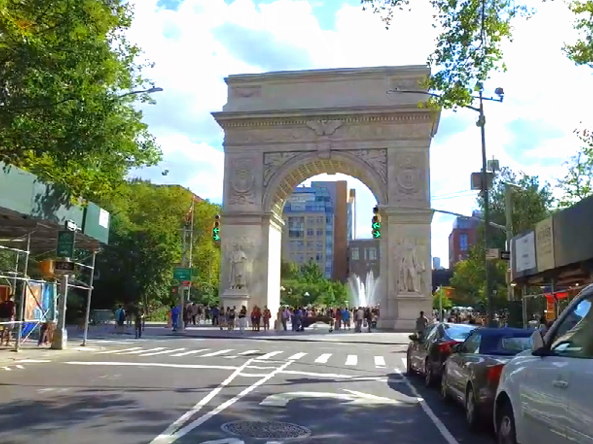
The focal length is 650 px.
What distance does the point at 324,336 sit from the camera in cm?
3556

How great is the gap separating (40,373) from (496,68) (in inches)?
478

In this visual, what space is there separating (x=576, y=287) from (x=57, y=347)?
1567cm

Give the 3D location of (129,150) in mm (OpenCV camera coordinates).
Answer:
(-4542, -1940, 17862)

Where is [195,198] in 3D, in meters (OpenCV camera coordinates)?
(-11.08, -2.57, 72.19)

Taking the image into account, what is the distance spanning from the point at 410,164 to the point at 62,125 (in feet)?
110

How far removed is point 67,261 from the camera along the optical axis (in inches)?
807

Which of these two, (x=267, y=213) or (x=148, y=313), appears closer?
(x=267, y=213)

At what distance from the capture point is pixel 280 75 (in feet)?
159

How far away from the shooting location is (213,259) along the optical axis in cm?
7489

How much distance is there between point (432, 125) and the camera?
4626cm

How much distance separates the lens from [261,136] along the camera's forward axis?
4790 centimetres

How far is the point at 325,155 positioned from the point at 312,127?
2.22 metres

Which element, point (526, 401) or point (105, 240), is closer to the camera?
point (526, 401)

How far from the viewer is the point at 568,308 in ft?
17.2

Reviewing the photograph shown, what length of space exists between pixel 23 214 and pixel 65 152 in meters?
2.88

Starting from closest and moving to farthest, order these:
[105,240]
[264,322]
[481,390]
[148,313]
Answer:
[481,390] < [105,240] < [264,322] < [148,313]

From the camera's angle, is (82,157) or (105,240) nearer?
(82,157)

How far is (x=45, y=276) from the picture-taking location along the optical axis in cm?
2378

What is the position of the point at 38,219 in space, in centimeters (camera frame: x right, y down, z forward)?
(-691, -7, 1759)

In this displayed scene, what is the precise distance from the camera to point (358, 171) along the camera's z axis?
4740 centimetres

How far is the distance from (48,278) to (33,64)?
14.5 m

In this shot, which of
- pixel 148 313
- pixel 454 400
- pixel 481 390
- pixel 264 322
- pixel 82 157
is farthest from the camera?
pixel 148 313
